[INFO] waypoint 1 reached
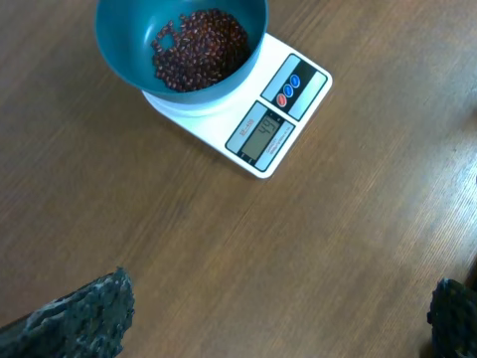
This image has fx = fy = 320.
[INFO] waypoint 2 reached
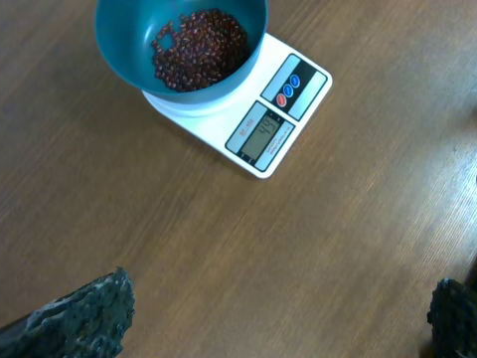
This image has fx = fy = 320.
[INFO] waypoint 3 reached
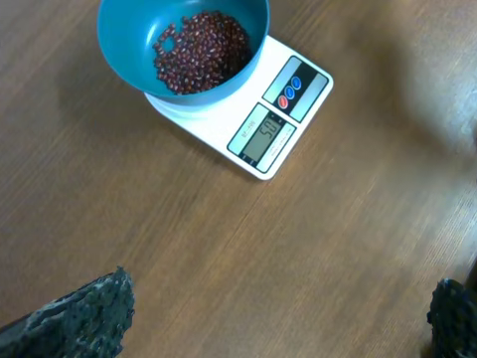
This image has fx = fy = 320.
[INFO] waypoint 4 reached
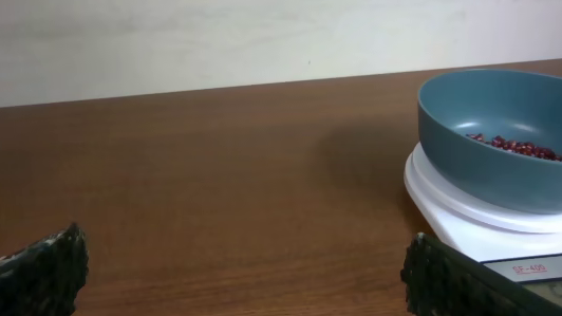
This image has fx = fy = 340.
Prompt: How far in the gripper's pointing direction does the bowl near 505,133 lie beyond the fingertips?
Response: 24.8 centimetres.

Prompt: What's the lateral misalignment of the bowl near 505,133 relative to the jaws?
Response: 26.6 centimetres right.

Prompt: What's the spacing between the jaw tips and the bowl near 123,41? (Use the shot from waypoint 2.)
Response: 35.1 centimetres.

